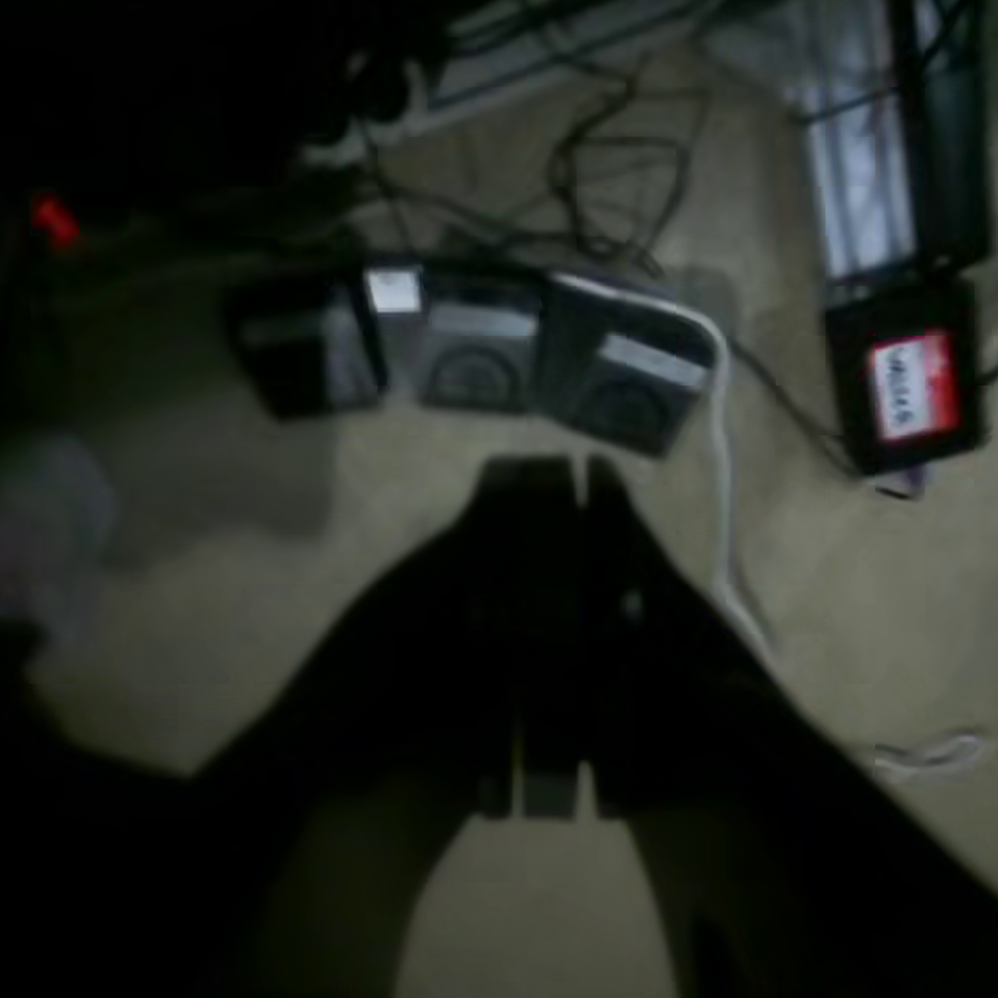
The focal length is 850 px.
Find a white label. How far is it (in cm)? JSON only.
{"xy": [633, 355], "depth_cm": 65.7}
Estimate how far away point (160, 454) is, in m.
0.733
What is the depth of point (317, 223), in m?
0.632
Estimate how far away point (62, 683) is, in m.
0.861
